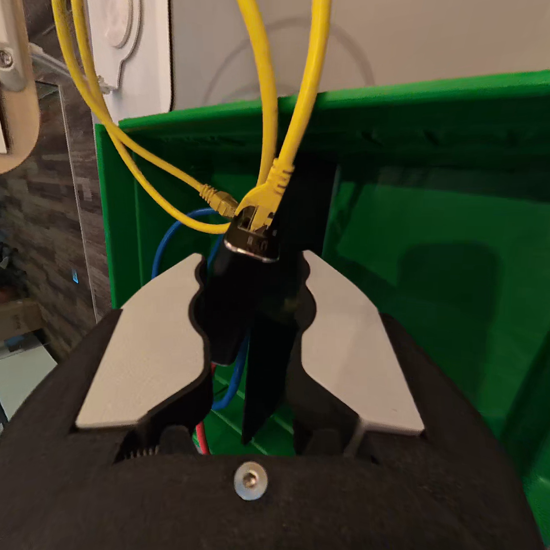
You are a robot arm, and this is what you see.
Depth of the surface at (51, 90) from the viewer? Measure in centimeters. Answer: Approx. 216.3 cm.
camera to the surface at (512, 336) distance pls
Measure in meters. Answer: Approx. 0.171 m.
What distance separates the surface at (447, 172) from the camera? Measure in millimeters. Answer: Approx. 172 mm.
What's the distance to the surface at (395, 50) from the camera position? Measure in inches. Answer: Approx. 6.9 in.
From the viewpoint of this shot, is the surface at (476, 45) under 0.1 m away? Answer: Nope.
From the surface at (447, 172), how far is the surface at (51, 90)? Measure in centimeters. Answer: Approx. 305.5 cm.
